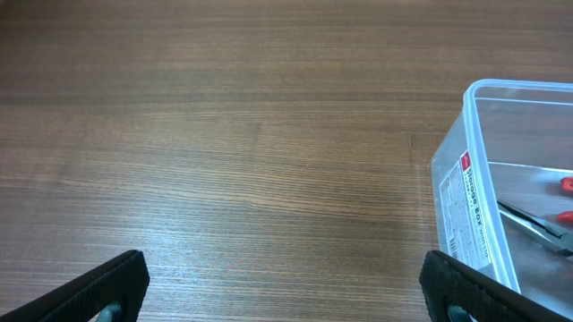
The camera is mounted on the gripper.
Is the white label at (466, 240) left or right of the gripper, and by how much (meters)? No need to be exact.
Should be 0.12 meters right.

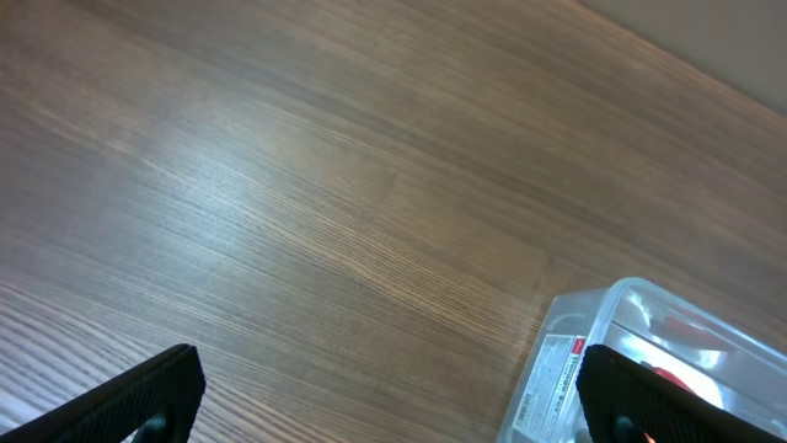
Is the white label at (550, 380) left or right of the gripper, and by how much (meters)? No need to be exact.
Should be 0.12 meters right.

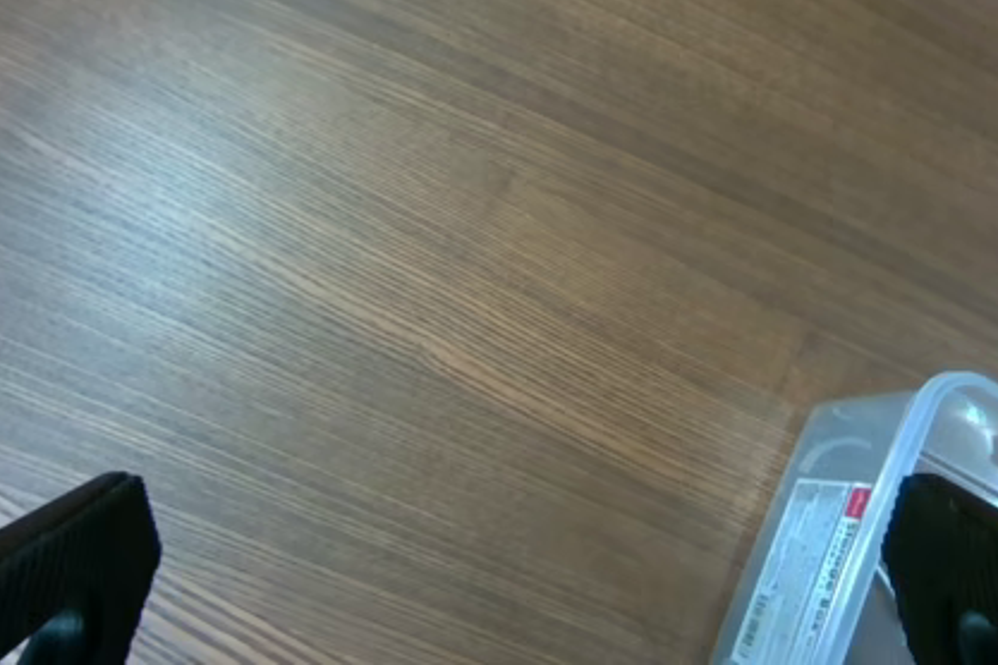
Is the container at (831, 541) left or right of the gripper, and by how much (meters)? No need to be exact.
Should be 0.12 meters right.

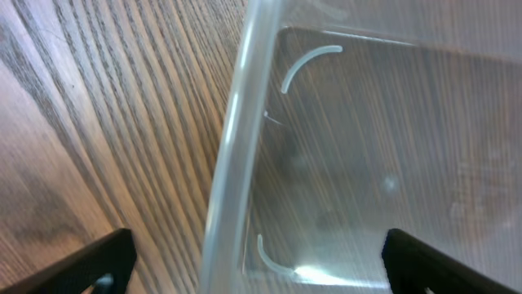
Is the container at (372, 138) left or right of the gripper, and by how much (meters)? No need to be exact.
Should be 0.07 meters right.

